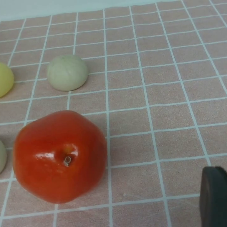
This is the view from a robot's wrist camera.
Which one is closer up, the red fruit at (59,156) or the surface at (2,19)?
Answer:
Going with the red fruit at (59,156).
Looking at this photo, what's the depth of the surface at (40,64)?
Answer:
I'd estimate 432 mm.
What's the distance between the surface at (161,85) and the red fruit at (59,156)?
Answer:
My estimate is 191 mm.
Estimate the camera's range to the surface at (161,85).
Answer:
That's 362 mm.
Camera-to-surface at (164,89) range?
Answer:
The depth is 356 mm.
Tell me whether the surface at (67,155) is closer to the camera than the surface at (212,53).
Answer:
yes
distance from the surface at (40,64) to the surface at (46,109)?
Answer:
Somewhere around 105 mm.
